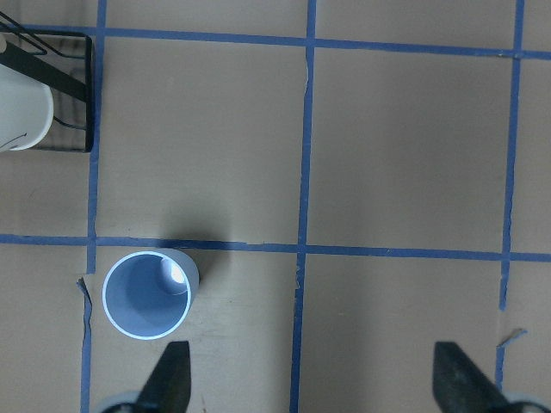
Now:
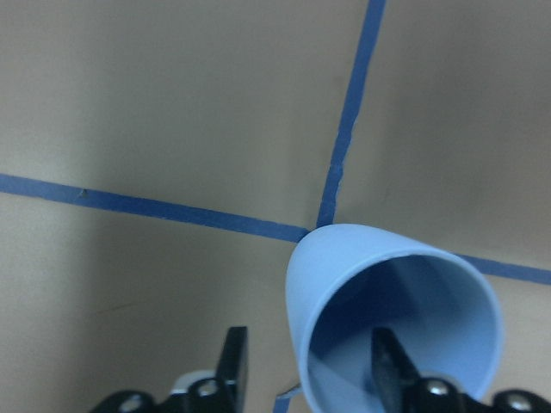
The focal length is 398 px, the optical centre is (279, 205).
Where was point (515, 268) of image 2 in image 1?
out of view
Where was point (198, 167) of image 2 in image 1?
[431, 201]
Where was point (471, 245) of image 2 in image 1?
out of view
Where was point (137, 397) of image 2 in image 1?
on the gripper
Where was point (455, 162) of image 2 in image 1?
out of view
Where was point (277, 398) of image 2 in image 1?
[497, 348]
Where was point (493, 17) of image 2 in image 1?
out of view
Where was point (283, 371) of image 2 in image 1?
[499, 328]
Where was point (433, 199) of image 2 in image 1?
out of view
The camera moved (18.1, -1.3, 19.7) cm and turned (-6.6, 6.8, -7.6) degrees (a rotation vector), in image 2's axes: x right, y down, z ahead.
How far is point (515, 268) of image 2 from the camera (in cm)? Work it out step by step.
Match in image 1: out of view, so can't triangulate
Depth ≈ 31.3 cm
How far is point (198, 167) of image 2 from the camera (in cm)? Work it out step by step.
Match in image 1: (431, 201)
Lens distortion: small
With the camera's turn undone = (431, 201) rotated by (6.6, -6.8, 7.6) degrees = (382, 172)
Disparity in x = 382 - 198 = 184 px
Pixels from centre = 382 - 279 = 103 px
Depth = (focal length · move right - pixels from centre · move ahead) / disparity = (398 · 18.1 - 103 · 19.7) / 184 = (7203.8 - 2029.1) / 184 = 5174.7 / 184 = 28.1 cm
